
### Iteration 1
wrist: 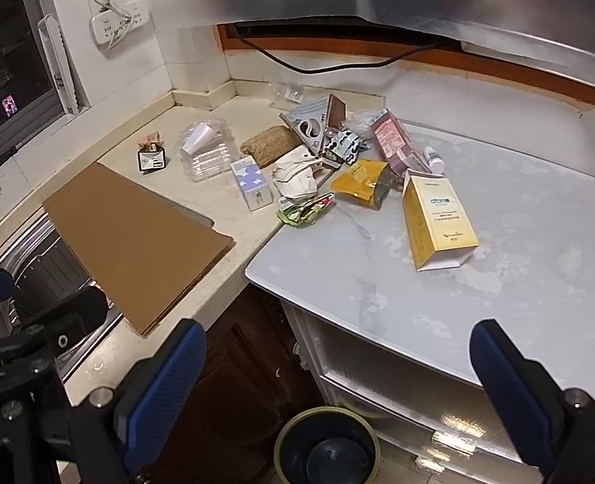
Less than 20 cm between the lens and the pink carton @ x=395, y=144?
No
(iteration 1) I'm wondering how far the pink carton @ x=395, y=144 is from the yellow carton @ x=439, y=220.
14.7 cm
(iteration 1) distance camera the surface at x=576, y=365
25.5 cm

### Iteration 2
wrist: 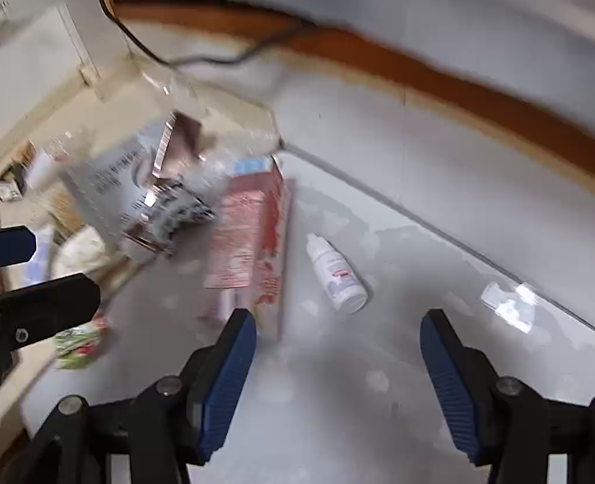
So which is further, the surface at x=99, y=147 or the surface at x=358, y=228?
The surface at x=99, y=147
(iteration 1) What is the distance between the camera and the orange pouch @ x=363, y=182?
44.2 cm
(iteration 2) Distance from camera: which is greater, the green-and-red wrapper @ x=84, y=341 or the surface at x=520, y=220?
The green-and-red wrapper @ x=84, y=341
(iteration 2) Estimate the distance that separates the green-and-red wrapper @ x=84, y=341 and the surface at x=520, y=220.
34.3 cm
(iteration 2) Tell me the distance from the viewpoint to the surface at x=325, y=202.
31.2 cm
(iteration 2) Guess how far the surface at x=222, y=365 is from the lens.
9.2 cm
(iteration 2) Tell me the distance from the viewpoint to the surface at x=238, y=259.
23.0 cm
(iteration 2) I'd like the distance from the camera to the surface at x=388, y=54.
18.0 cm
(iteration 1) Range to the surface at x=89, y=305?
13.4 cm
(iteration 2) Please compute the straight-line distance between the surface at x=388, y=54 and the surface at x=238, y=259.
15.7 cm
